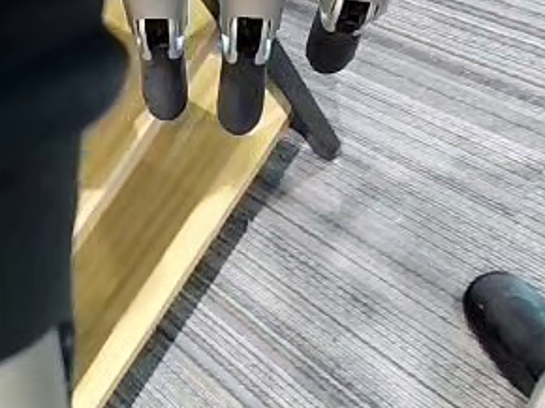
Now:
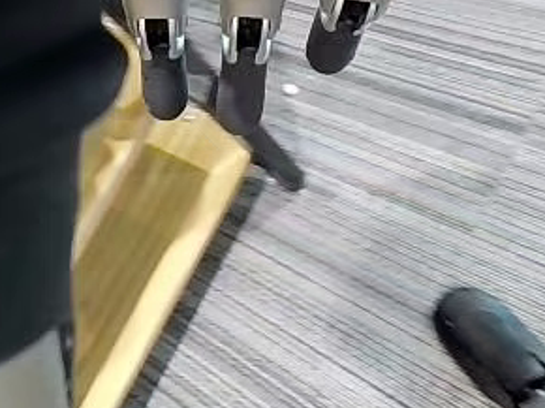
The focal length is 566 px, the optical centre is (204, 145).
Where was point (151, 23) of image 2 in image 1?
on the gripper
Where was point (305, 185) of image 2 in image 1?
[340, 154]
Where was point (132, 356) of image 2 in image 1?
[150, 311]
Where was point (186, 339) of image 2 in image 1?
[206, 298]
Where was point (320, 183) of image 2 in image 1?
[355, 153]
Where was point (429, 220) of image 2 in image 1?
[467, 201]
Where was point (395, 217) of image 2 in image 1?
[431, 194]
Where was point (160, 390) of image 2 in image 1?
[176, 345]
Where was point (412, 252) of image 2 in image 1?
[446, 232]
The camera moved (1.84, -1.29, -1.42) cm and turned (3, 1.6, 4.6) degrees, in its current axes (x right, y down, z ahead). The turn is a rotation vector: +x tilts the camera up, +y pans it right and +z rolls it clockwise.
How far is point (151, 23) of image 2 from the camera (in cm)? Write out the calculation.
Match in image 1: it moves with the camera, so can't triangulate
Depth by eye ≈ 12.6 cm
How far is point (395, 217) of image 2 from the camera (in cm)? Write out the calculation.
Match in image 1: (431, 194)
Lens distortion: small
Corrected for the turn = (431, 194) rotated by (-3, -1.6, -4.6) degrees = (418, 206)
Shift in x = 418 − 395 = 23 px
Pixels from centre = 418 − 204 = 214 px
Depth = (focal length × move right − pixels from centre × move ahead) / shift = (566 × 1.84 − 214 × (-1.42)) / 23 = (1041.44 − (-303.88)) / 23 = 1345.32 / 23 = 58.5 cm
